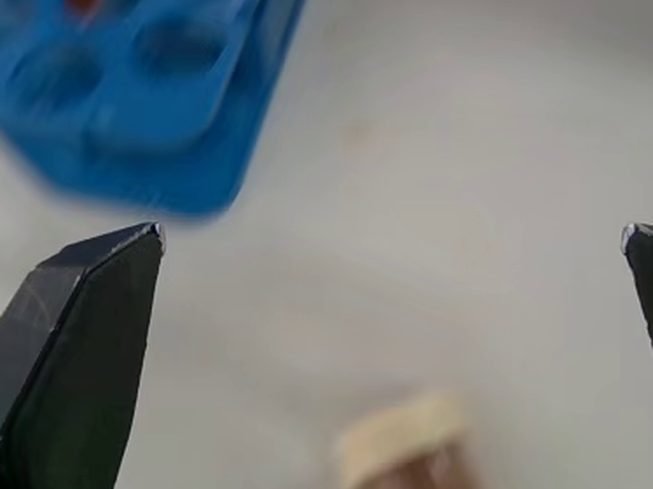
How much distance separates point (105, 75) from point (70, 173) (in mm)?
41

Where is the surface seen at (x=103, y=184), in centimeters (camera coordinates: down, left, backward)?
(-2.1, 7.5, -23.4)

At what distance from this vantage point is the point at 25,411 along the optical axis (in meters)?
0.06

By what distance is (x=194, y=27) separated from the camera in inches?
8.36

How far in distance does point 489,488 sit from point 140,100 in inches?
5.80

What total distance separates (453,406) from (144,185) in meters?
0.12

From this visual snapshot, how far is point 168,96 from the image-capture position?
0.20 metres

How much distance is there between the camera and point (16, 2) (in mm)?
219

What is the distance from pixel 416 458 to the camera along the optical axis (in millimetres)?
171

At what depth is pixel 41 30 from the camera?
213 millimetres

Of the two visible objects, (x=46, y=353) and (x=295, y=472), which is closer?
(x=46, y=353)

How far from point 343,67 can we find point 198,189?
7.9cm

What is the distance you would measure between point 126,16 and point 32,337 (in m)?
0.17

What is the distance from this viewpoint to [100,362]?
0.08 m

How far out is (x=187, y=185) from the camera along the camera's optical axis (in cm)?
22.9

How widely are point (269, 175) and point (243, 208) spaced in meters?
0.02

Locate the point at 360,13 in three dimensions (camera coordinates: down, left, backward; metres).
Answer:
(-0.095, -0.014, -0.277)

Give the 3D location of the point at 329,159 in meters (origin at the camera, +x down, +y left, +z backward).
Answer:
(-0.031, -0.001, -0.246)

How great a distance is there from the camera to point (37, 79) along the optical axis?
21.0cm
